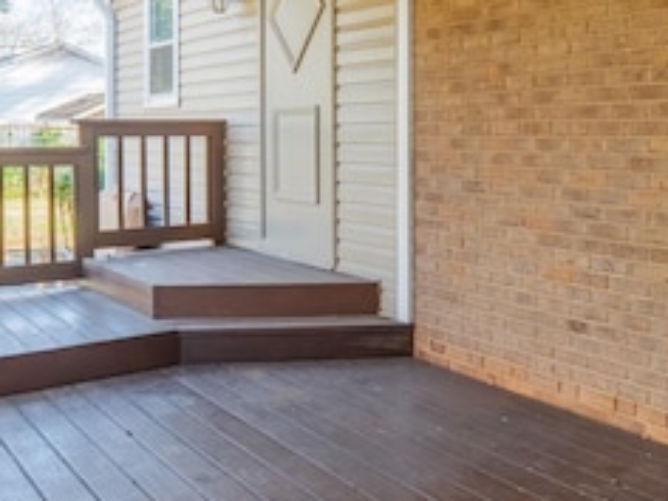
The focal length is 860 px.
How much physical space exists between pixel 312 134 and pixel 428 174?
4.42 ft

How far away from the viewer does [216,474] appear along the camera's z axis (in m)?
3.47

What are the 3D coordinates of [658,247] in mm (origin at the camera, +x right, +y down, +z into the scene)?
(1319, -3, 3334)

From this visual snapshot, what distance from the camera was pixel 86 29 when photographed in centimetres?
2214

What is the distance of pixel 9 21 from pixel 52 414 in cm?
1842

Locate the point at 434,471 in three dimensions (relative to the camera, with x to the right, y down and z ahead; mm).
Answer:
(399, 812, 3338)

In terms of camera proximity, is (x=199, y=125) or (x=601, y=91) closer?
(x=601, y=91)

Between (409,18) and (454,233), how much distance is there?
1.27 meters

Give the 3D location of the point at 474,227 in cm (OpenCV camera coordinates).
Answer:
(73, -12, 440)

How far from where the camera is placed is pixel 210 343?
16.6 feet

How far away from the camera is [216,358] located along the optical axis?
16.6 feet

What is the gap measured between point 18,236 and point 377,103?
6.18 meters

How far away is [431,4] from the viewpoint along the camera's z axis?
15.0ft

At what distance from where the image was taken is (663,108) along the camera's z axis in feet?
10.6

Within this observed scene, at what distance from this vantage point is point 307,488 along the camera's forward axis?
129 inches

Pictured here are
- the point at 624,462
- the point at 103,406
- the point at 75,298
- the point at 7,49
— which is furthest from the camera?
the point at 7,49

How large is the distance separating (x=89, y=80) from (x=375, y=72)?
18.4 m

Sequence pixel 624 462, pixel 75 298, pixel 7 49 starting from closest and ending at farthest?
pixel 624 462 < pixel 75 298 < pixel 7 49

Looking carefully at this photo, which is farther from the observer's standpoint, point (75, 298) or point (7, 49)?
point (7, 49)

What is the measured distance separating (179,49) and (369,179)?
11.0 feet

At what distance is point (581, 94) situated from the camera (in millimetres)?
3629

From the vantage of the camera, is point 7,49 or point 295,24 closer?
point 295,24

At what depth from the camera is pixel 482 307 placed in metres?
4.39
